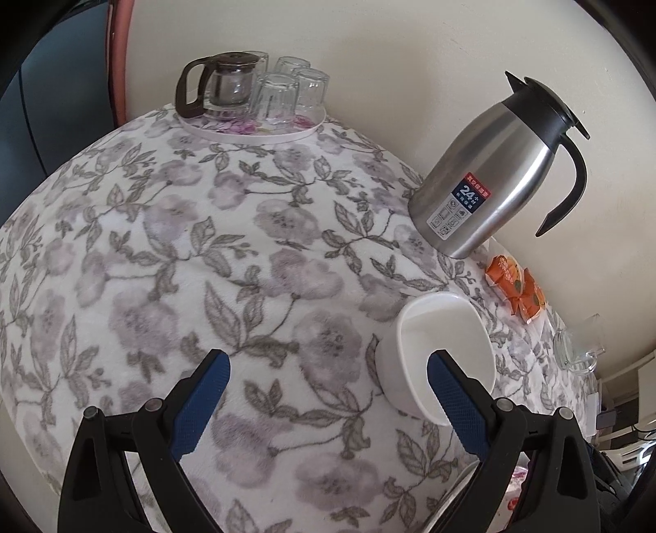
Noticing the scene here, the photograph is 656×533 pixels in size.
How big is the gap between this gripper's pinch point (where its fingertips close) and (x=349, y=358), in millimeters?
98

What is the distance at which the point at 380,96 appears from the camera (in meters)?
0.368

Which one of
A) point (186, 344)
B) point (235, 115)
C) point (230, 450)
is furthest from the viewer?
point (235, 115)

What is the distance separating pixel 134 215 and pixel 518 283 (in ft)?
1.722

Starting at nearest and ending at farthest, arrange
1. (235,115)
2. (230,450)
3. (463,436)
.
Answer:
(463,436) < (230,450) < (235,115)

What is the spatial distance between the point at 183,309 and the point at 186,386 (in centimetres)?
13.5

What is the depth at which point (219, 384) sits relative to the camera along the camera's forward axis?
0.326 ft

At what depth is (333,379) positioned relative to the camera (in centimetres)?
20.7

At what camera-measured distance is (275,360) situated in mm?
199

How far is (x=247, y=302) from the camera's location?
212mm

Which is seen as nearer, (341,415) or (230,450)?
(230,450)

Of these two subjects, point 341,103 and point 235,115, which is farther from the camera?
point 341,103

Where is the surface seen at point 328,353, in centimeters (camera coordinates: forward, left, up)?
(21.6, -0.1, -6.3)

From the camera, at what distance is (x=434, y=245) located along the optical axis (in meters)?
0.325

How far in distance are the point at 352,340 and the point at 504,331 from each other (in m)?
0.227

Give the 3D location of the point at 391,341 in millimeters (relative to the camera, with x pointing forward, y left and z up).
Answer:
(181, -48, -45)

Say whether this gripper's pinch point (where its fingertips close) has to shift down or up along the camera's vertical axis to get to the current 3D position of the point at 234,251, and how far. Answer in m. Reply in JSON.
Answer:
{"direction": "up", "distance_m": 0.063}

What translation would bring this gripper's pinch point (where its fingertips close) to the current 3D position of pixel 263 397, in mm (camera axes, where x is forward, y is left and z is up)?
(52, 50, -58)

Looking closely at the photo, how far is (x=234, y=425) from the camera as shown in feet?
0.539

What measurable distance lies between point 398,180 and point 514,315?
29.3 centimetres

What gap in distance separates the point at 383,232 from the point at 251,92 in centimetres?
28.6

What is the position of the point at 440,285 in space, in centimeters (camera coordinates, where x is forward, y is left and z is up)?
(28.6, -13.8, -0.4)

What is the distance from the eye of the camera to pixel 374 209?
32.3cm

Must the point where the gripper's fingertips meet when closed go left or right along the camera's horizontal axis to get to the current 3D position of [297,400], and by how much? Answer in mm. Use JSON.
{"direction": "left", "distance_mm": 24}

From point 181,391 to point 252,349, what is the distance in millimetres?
124

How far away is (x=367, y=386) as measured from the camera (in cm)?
21.2

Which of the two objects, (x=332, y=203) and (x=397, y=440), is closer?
(x=397, y=440)
